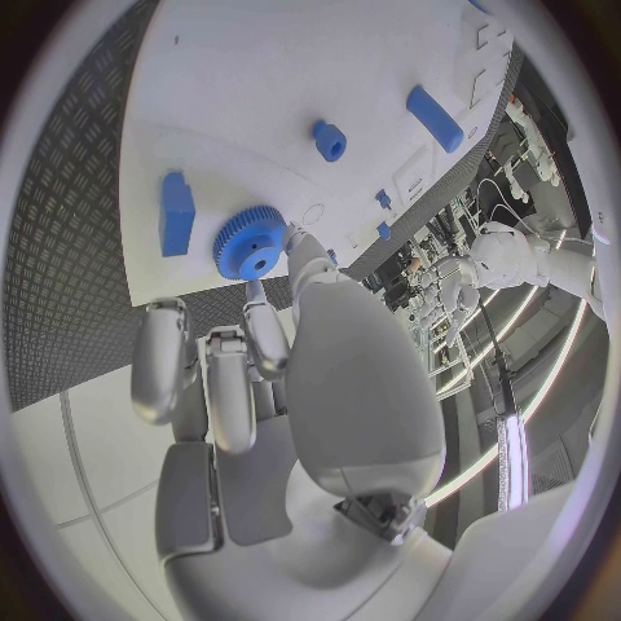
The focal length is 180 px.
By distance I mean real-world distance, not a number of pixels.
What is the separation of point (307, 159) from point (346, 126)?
3.1cm

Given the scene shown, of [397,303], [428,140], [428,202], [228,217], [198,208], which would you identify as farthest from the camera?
[397,303]

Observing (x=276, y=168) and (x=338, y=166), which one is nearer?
(x=276, y=168)

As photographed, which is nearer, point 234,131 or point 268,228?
point 234,131

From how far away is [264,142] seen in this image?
2.83 inches

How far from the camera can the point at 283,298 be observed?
1.077ft

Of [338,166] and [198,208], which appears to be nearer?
[198,208]

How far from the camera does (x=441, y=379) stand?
9.668 ft

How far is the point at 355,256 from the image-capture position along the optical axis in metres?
0.360

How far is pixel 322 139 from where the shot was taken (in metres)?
0.066

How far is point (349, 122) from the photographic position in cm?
8.2

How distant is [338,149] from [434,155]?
200 mm

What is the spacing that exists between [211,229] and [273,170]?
0.164 ft

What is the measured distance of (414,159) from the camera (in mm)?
145

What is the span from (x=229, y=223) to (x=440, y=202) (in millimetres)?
591

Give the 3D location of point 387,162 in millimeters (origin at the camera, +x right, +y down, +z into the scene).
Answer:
(82, -117, 138)

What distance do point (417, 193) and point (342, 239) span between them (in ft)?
0.482

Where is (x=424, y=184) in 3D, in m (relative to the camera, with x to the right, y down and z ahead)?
(0.193, -0.162, 0.213)

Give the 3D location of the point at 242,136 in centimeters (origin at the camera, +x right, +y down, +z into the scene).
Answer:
(-2.9, -6.5, 6.3)

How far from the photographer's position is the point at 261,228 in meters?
0.115

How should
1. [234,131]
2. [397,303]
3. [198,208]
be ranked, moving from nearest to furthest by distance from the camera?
[234,131]
[198,208]
[397,303]

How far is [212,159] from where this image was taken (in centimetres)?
6.5

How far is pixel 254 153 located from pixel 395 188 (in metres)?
0.195
